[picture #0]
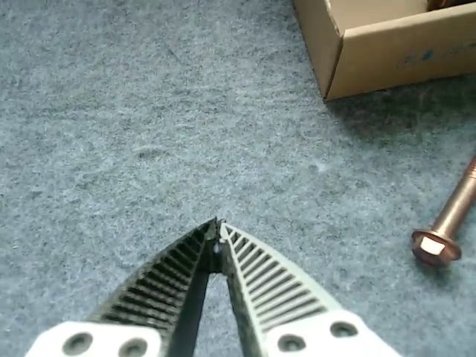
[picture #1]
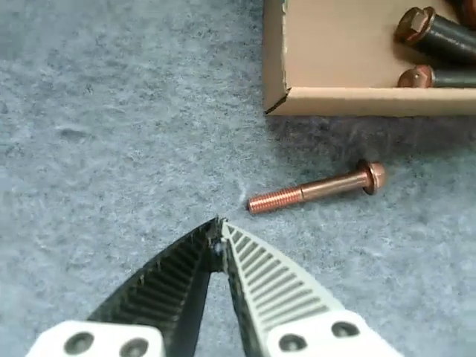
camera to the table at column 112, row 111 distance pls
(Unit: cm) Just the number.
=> 17.8
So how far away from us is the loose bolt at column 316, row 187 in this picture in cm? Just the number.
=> 18.1
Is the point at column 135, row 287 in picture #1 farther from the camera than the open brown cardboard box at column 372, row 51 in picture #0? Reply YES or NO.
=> NO.
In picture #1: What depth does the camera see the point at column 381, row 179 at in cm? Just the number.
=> 17.9
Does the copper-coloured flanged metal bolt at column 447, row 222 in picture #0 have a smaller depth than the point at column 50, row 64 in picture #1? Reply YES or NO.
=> YES.
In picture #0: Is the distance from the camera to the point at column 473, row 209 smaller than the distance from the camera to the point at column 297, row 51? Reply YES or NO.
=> YES.
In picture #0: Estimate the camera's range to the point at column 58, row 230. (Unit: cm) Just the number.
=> 18.1
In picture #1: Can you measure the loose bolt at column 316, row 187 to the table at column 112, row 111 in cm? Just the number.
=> 11.6
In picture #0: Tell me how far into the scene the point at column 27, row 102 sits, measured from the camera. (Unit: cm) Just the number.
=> 21.0
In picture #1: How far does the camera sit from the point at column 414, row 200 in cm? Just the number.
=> 19.3
